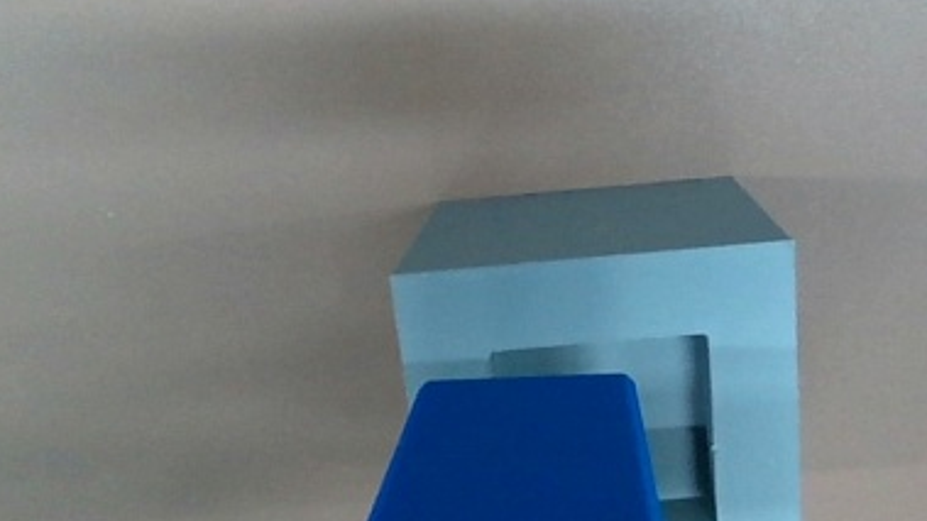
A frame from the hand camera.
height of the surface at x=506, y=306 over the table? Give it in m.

Approximately 0.079m.

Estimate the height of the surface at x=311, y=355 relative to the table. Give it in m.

Approximately 0.000m.

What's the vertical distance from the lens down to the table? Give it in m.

Approximately 0.282m.

